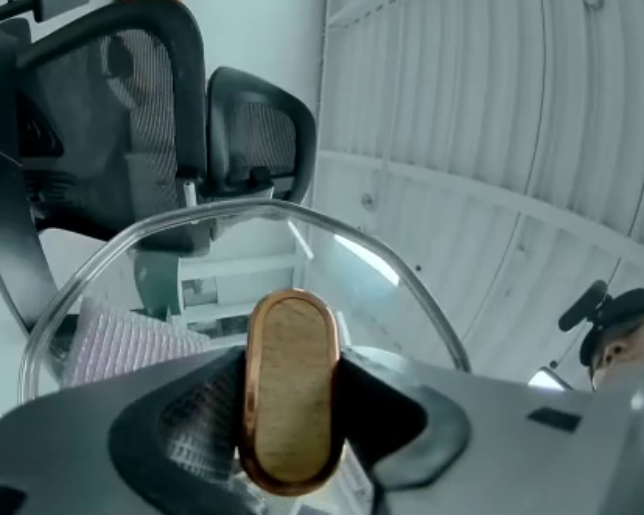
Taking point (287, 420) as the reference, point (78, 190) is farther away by 0.8 feet.
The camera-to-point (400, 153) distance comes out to 7.3 feet.
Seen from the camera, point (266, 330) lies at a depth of 0.3 feet.
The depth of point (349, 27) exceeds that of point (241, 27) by 1.0 feet.
